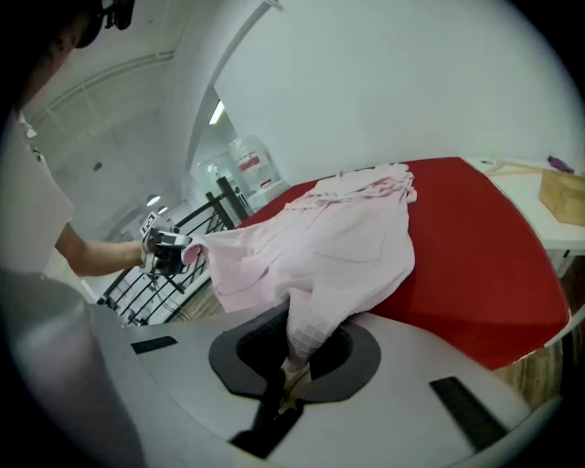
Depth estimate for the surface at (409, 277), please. Estimated at 16.3 cm.
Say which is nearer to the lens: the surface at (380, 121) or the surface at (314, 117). The surface at (380, 121) is nearer the lens.
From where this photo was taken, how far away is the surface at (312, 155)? About 91.1 cm.
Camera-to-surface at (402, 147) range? It's 55.6 cm away.
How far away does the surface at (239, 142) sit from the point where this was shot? The camera is 91.5 cm from the surface at (239, 142).
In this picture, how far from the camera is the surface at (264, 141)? Roughly 105.3 cm from the viewpoint.
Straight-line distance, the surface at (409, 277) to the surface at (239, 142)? Straight line: 124.3 cm.
